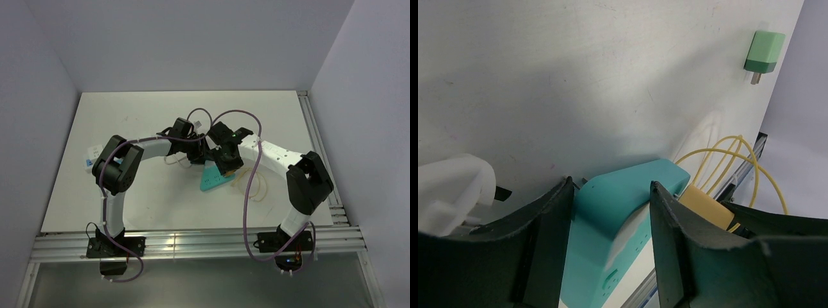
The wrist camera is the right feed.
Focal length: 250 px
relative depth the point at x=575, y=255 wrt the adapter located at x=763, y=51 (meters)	-0.141
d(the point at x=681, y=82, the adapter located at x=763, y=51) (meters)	0.151
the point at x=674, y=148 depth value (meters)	0.258
